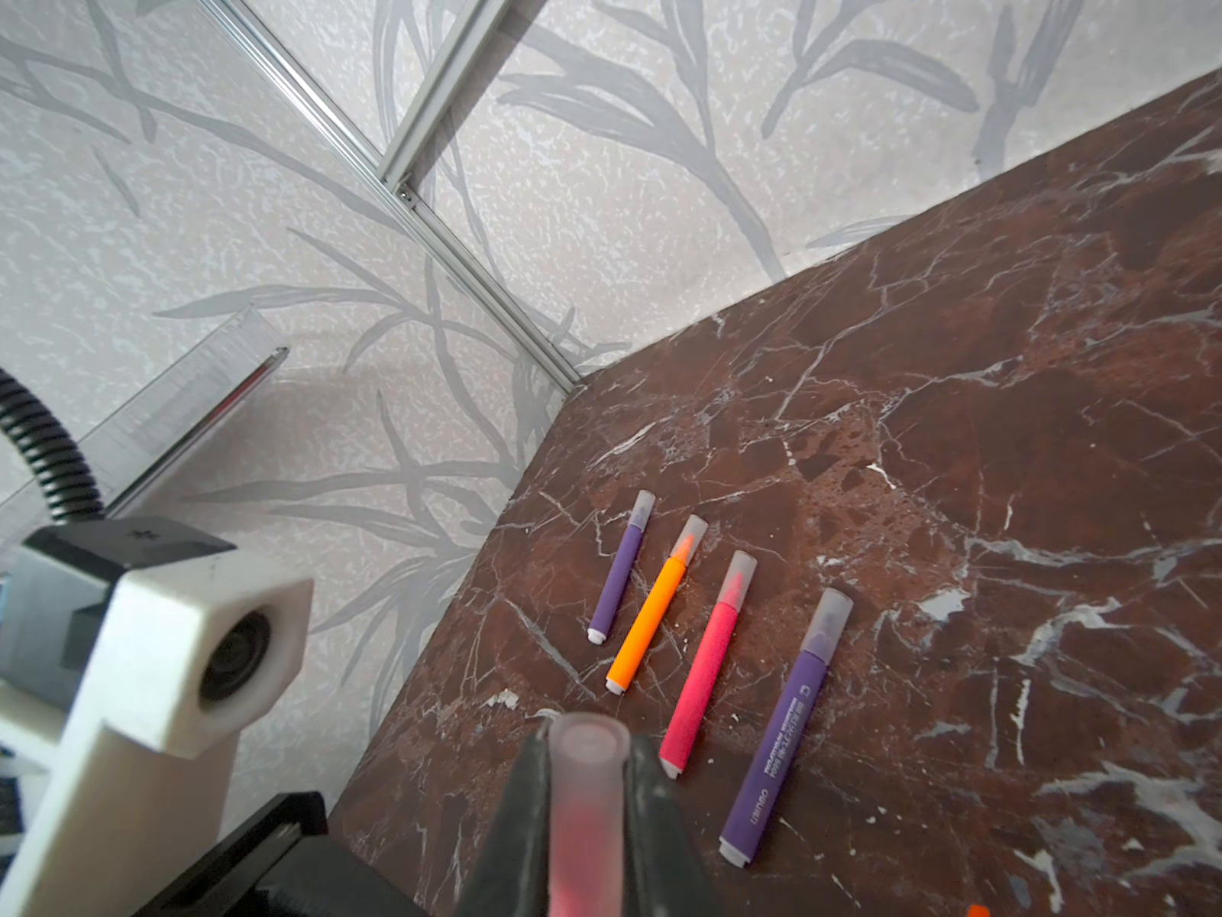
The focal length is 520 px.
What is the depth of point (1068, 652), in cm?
20.7
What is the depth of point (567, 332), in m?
0.83
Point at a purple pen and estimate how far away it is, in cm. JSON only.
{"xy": [754, 804], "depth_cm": 24.4}
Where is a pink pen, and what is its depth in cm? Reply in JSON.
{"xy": [693, 701], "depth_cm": 30.2}
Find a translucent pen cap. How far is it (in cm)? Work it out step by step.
Location: (830, 616)
Opposite edges: (814, 655), (840, 593)
Apparent span = sqrt((840 - 814)^2 + (655 - 593)^2) = 67 px
Real span: about 3.4 cm
Depth = focal length * real span / apparent span = 520 * 3.4 / 67 = 26.4 cm
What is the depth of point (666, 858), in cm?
6.2
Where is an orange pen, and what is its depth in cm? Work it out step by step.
Location: (641, 632)
Opposite edges: (612, 692), (699, 517)
Apparent span = sqrt((699 - 612)^2 + (692 - 517)^2) = 195 px
Real span: about 13.6 cm
Depth = focal length * real span / apparent span = 520 * 13.6 / 195 = 36.3 cm
